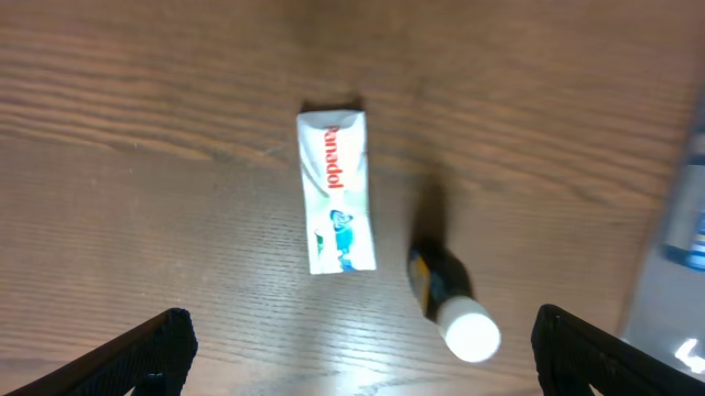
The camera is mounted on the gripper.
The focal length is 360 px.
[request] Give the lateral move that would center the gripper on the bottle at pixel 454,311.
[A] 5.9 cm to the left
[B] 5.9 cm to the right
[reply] B
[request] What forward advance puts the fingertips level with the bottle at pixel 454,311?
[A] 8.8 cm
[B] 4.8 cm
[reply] A
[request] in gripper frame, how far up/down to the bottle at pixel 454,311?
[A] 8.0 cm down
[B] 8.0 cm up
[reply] A
